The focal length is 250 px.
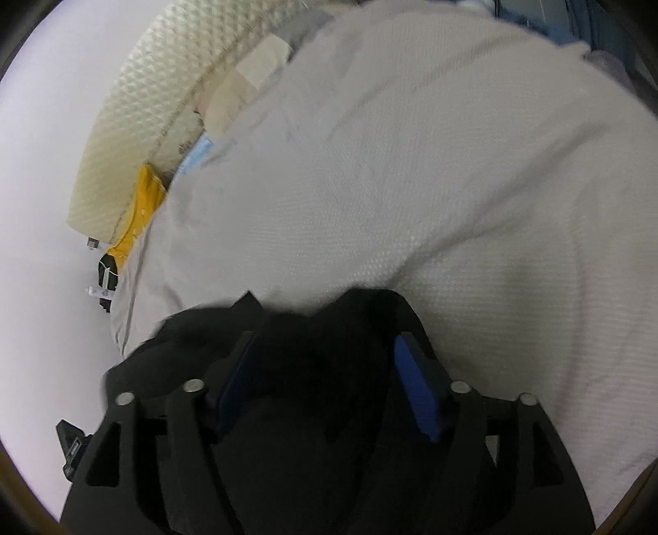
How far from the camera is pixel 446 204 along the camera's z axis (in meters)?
0.222

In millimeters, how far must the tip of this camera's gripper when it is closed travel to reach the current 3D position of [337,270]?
166

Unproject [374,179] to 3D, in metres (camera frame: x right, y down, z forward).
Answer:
(0.058, -0.109, 0.284)

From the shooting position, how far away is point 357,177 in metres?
0.301

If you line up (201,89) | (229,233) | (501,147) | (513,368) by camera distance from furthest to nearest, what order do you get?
(201,89), (229,233), (501,147), (513,368)

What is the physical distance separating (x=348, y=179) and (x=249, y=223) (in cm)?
19.7

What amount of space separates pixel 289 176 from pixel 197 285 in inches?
11.67

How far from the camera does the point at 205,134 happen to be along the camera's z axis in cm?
79.8

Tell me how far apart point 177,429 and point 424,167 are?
0.292 meters

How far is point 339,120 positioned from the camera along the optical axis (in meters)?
0.342

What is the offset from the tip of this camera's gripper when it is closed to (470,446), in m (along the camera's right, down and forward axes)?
(0.035, 0.008, -0.084)

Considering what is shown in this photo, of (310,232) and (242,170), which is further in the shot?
(242,170)

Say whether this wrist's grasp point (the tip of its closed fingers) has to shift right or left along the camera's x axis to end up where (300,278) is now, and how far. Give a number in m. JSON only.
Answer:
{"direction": "left", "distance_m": 0.034}

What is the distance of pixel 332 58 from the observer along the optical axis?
0.389 m

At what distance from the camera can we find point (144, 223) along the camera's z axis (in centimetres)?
83.1

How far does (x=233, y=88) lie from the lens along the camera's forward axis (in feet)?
1.921

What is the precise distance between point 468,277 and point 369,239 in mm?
114

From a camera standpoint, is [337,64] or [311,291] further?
[337,64]

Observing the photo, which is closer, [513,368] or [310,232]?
[513,368]

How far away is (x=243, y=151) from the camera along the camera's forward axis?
1.641 feet

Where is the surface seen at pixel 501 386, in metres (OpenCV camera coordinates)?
(0.149, 0.098, 0.159)

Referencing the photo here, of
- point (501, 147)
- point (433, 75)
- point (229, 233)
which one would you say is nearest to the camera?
point (501, 147)

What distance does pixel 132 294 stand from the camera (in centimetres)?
84.5

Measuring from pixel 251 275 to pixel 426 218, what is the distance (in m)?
0.269

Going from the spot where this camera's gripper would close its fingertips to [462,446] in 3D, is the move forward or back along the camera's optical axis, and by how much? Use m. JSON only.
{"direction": "back", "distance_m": 0.084}

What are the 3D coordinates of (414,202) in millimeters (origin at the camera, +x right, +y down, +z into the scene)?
(92, -72, 246)

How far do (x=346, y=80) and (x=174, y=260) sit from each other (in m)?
0.586
